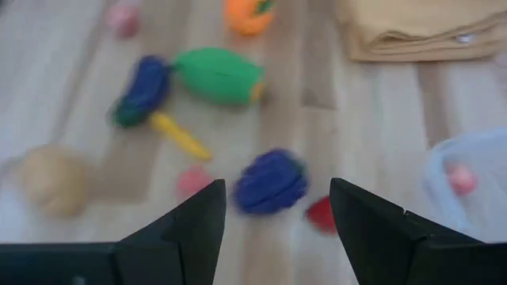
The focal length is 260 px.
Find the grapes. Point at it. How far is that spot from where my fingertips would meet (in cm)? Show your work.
Where the fingertips would meet: pixel (279, 188), depth ≈ 10.9 cm
Grapes: pixel (271, 181), depth ≈ 19.3 cm
Forward = object depth − fingertip depth = 19.3 − 10.9 = 8.4 cm
Right of the fingertips ≈ 0.2 cm
Down from the fingertips ≈ 0.9 cm
Straight-line distance = √(forward² + right² + down²) = √(8.4² + 0.2² + 0.9²) = 8.5 cm
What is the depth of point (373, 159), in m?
0.249
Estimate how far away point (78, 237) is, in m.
0.208
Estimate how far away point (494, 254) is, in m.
0.041
